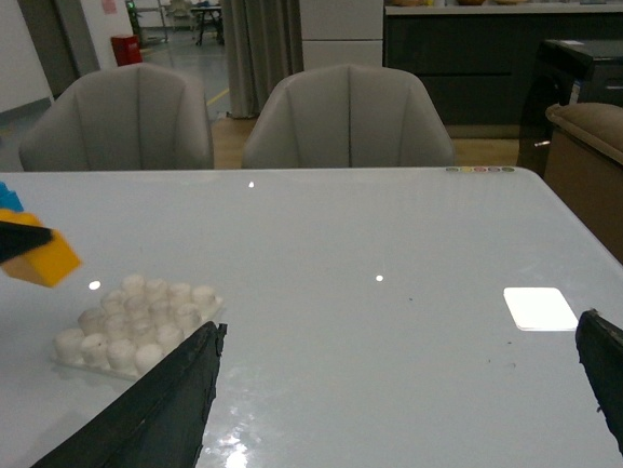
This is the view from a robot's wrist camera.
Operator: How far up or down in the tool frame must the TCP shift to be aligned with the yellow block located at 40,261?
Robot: Go 11.4 centimeters down.
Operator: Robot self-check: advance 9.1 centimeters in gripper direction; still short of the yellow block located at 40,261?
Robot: Yes.
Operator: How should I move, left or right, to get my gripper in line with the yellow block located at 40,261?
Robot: Hmm, left.
